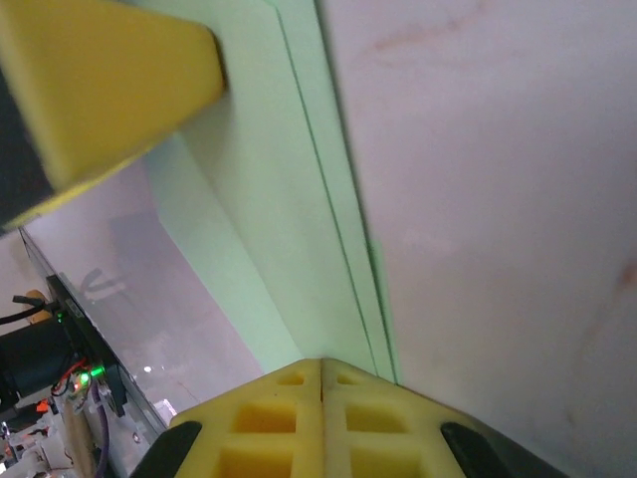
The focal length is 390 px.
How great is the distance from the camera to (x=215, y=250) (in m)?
0.120

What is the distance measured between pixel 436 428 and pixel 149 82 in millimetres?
81

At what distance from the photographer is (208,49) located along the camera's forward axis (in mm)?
81

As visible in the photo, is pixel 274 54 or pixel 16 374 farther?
pixel 16 374

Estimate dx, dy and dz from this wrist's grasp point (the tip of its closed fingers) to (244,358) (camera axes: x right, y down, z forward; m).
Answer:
(-0.025, 0.006, 0.036)

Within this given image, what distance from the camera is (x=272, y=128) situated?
8.2cm

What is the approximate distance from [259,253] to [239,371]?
0.187 ft

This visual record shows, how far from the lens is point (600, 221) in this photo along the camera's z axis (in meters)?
0.044

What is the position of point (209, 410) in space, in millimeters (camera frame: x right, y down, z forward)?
(-19, 30, 67)

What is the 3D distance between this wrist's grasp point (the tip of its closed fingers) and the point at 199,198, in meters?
0.063

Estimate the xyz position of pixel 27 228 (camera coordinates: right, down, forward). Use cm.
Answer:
(-38.5, -1.4, 51.5)

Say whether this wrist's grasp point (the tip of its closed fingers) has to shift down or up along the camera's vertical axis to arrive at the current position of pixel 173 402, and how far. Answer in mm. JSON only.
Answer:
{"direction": "down", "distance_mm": 59}

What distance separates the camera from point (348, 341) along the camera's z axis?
0.281ft

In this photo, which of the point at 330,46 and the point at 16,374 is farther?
the point at 16,374

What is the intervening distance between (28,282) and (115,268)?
0.547m

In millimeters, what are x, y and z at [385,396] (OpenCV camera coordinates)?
(13, 29, 72)

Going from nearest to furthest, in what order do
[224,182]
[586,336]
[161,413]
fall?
[586,336], [224,182], [161,413]

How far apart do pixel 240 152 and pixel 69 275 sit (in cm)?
35.2

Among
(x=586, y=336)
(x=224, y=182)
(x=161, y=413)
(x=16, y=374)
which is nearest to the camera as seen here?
(x=586, y=336)

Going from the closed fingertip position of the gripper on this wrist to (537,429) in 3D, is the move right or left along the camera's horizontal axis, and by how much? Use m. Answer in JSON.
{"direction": "right", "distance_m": 0.032}

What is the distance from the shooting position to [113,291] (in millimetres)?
244

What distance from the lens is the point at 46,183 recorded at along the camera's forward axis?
0.232ft

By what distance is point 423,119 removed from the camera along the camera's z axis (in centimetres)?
5.7

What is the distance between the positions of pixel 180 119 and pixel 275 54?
0.024 metres

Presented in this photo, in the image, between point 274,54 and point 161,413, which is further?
point 161,413

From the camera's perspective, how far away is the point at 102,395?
39.9 cm
